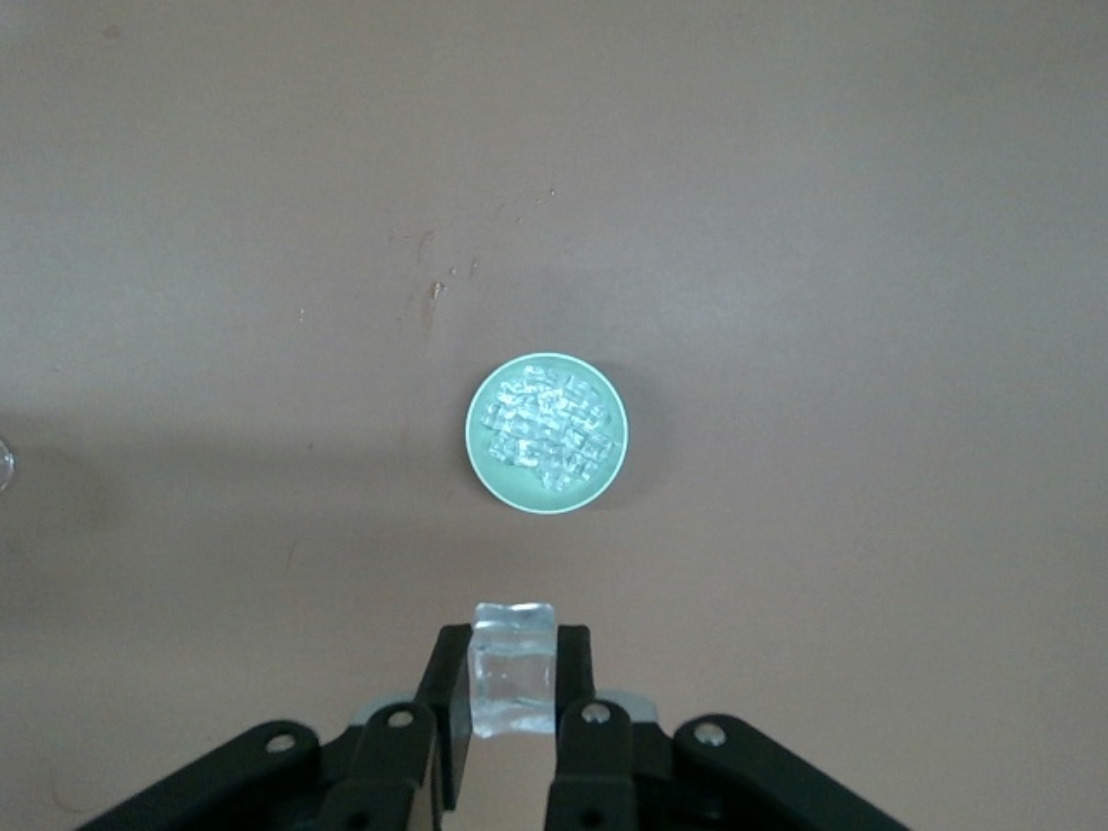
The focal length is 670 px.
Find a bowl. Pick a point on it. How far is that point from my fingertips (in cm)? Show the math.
Where the fingertips would meet: at (513, 662), depth ≈ 16.4 cm
Bowl: at (546, 431), depth ≈ 58.7 cm
Forward = object depth - fingertip depth = 58.7 - 16.4 = 42.3 cm
Right of the fingertips ≈ 0.1 cm
Down from the fingertips ≈ -4.8 cm
Total distance = √(forward² + right² + down²) = √(42.3² + 0.1² + (-4.8)²) = 42.6 cm
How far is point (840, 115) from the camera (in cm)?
57.9
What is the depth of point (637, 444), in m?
0.609
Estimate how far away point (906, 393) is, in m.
0.599
